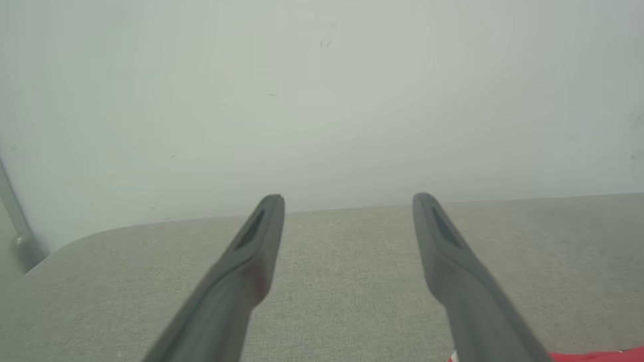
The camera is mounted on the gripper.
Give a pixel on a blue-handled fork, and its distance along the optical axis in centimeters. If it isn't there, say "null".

null

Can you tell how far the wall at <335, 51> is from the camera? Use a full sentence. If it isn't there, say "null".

The camera's distance to the wall at <335, 51> comes out to 61.3 centimetres.

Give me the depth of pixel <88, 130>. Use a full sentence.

In camera coordinates, pixel <88, 130> has a depth of 67.9 centimetres.

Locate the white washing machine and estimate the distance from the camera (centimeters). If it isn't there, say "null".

null

